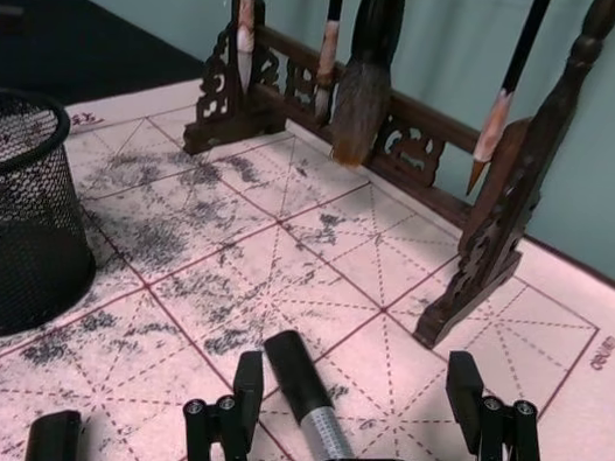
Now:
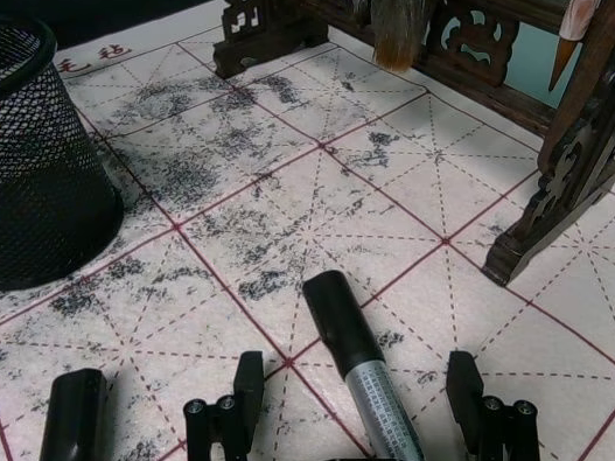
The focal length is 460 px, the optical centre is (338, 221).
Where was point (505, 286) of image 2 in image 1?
[431, 349]
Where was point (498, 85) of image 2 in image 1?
[429, 186]
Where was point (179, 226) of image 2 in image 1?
[149, 286]
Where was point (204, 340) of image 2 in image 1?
[173, 389]
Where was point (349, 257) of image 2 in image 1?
[302, 320]
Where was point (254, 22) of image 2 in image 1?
[224, 109]
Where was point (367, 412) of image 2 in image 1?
[320, 450]
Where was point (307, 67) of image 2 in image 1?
[266, 151]
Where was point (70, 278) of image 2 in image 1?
[42, 328]
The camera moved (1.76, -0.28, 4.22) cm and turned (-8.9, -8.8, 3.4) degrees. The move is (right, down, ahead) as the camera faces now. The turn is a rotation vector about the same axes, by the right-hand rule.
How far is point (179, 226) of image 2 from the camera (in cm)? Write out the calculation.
Same point in image 1: (149, 286)
Lens distortion: small
Corrected for the turn = (149, 286) rotated by (8.9, 8.8, -3.4) degrees = (231, 221)
Parallax in x = 231 - 179 = 52 px
Pixels from centre = 231 - 338 = -107 px
Depth = (focal length * move right - pixels from centre * move ahead) / parallax = (460 * 1.76 - (-107) * 4.22) / 52 = (809.6 - (-451.54)) / 52 = 1261.14 / 52 = 24.3 cm
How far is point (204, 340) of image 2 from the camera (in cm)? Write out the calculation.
Same point in image 1: (173, 389)
Lens distortion: small
Corrected for the turn = (173, 389) rotated by (8.9, 8.8, -3.4) degrees = (262, 313)
Parallax in x = 262 - 204 = 58 px
Pixels from centre = 262 - 338 = -76 px
Depth = (focal length * move right - pixels from centre * move ahead) / parallax = (460 * 1.76 - (-76) * 4.22) / 58 = (809.6 - (-320.72)) / 58 = 1130.32 / 58 = 19.5 cm
